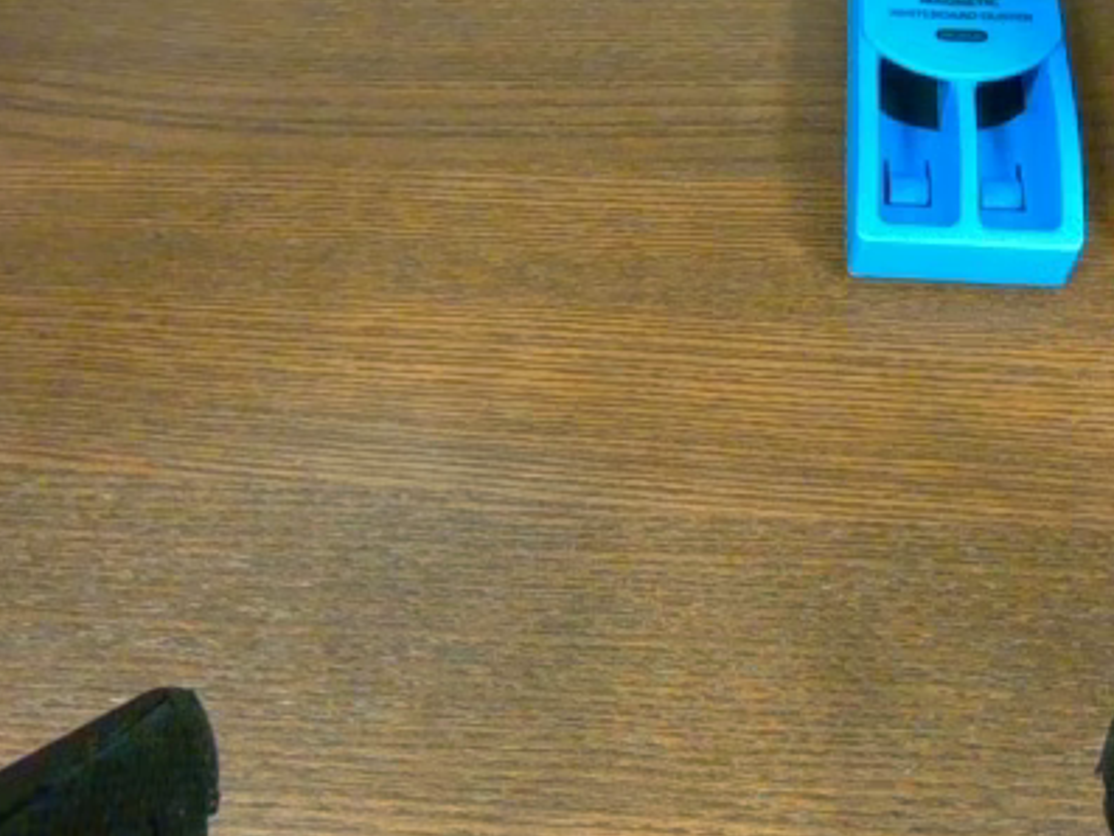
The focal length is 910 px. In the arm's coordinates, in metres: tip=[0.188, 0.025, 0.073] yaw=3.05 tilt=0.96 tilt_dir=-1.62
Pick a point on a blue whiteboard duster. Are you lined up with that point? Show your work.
Blue whiteboard duster: pixel (963, 110)
Where the gripper would land, going straight down: (691, 810)
Offset right in the picture: about 0.068 m
Offset up in the picture: about 0.156 m
Picture right, in the arm's axes = (cos(yaw), sin(yaw)) = (cos(3.05), sin(3.05)) = (-0.996, 0.091)
Picture up, in the arm's axes = (-sin(yaw), cos(yaw)) = (-0.091, -0.996)
Move = offset right * picture right + offset up * picture up = 0.068 * (-0.996, 0.091) + 0.156 * (-0.091, -0.996) = (-0.082, -0.149) m
New position = tip + move = (0.188, 0.025) + (-0.082, -0.149) = (0.106, -0.124) m
Length of the move = sqrt((-0.082)^2 + (-0.149)^2) = 0.170 m
Lined up (within 0.02 m)? 0.170 >= 0.02, so no
